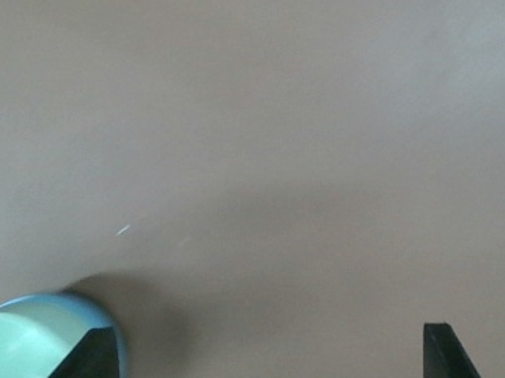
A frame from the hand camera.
How far is the green bowl at pixel x=15, y=351 from the end of the gripper fingers? Answer in cm. Number only.
38.2
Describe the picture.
A mostly empty greyish-brown surface is seen from a gripper camera, with two dark finger tips at the bottom edge and part of a rounded pale green and blue object in the lower left corner.
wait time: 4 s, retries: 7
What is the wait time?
The wait time is 4 seconds.
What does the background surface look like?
A plain, smooth greyish-brown surface
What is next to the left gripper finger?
A rounded light green and blue object
